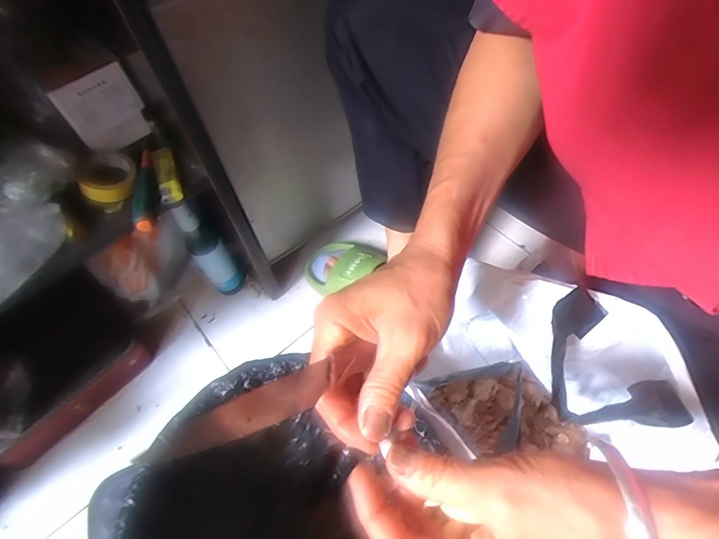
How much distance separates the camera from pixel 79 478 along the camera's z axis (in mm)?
571

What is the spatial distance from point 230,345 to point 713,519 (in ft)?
1.987

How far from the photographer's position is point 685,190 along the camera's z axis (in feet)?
0.648

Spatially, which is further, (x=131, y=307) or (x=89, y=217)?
(x=131, y=307)

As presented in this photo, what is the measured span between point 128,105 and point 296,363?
0.329 m

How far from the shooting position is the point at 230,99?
46.6 centimetres

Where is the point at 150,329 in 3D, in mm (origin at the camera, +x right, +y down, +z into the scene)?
(-342, 98, 682)

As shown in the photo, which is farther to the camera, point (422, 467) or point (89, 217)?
point (89, 217)

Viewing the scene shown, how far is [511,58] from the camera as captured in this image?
0.294m

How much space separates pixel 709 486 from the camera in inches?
7.11

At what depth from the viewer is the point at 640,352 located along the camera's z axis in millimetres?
363

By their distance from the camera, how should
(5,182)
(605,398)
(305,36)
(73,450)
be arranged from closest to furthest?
(5,182) < (605,398) < (305,36) < (73,450)

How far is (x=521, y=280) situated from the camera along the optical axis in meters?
0.375

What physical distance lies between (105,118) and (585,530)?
1.718 ft

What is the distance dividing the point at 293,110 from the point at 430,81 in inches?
9.13

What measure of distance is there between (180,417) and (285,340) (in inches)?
11.89

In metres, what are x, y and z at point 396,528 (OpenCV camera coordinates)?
(0.018, 0.126, 0.203)

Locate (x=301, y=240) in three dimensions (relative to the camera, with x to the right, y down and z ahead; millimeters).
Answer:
(-100, -51, 723)

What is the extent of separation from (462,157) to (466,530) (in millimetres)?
222

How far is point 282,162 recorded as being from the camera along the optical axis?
0.602 metres

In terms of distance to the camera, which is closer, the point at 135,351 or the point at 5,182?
the point at 5,182

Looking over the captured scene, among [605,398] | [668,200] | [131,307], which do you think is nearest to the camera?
[668,200]

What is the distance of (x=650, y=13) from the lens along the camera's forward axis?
18.5 centimetres
